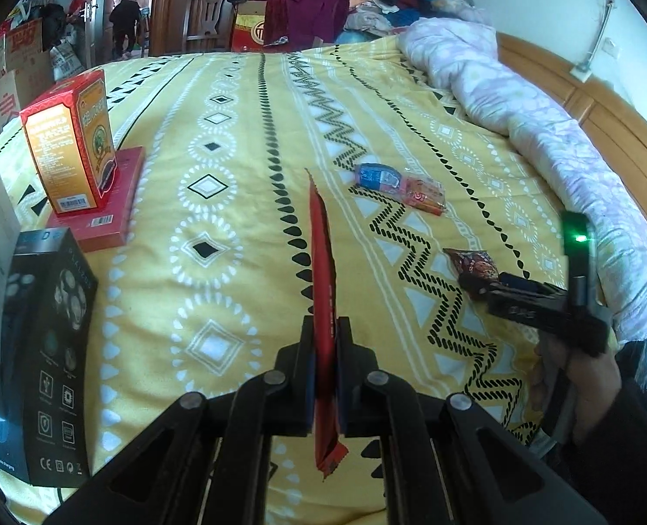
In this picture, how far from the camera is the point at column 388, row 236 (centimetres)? 29.2 centimetres
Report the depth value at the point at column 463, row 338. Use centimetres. 22.6 centimetres
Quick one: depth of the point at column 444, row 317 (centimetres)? 23.7 centimetres
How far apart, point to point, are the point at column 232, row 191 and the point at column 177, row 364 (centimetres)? 19.6 centimetres
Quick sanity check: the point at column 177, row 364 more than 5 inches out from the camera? yes
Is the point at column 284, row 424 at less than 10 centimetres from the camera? yes
